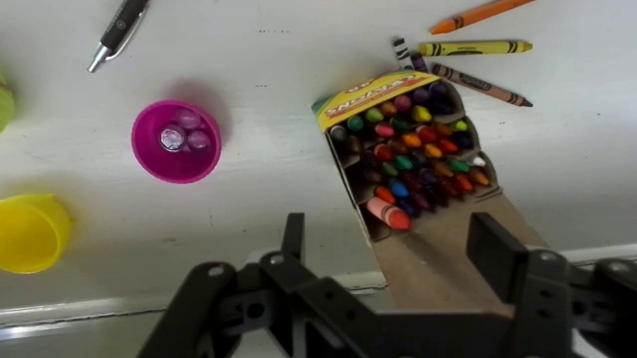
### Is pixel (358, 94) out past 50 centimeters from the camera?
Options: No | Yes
No

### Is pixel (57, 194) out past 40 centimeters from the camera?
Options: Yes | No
No

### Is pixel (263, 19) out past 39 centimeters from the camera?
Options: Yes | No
No

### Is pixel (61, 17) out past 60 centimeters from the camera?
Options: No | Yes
No

